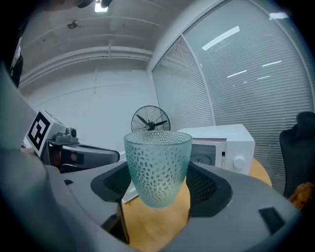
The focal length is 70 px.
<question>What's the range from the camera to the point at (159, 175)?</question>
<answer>The camera is 0.2 feet from the point at (159, 175).</answer>
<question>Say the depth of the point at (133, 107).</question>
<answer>5.3 feet from the camera.</answer>
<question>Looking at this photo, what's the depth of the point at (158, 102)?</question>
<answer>I'd estimate 5.3 feet.</answer>
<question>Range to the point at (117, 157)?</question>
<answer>About 0.4 feet.</answer>
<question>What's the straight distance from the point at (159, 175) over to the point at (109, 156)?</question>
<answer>The distance is about 0.3 feet.</answer>
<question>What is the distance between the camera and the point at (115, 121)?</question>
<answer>Around 4.8 feet.</answer>
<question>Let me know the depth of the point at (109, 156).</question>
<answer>It's roughly 0.4 feet from the lens.</answer>
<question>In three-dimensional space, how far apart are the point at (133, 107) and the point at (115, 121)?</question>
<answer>Estimated: 1.7 feet.</answer>
